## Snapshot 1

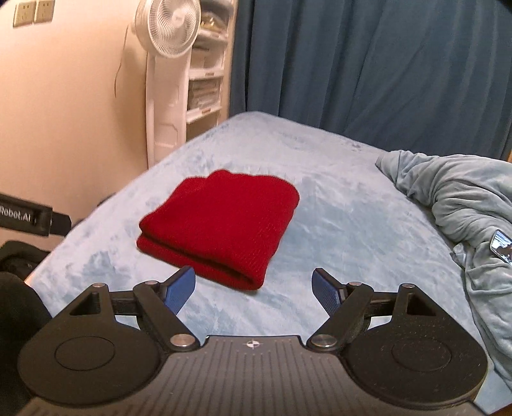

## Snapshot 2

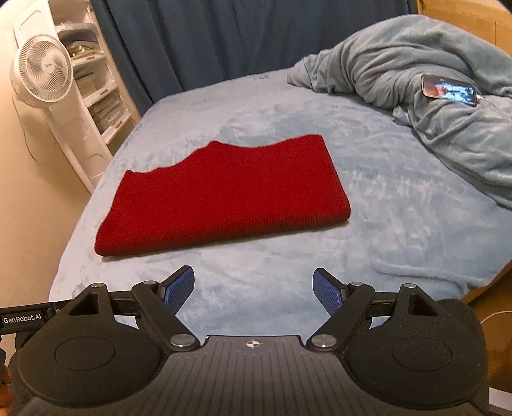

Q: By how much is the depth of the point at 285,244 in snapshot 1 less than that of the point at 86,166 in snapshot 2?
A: 21.3 inches.
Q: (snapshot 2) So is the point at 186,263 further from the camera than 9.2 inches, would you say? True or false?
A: True.
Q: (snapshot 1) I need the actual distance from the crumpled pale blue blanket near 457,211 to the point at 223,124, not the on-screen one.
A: 43.7 inches.
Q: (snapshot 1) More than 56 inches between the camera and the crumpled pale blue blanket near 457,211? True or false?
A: False.
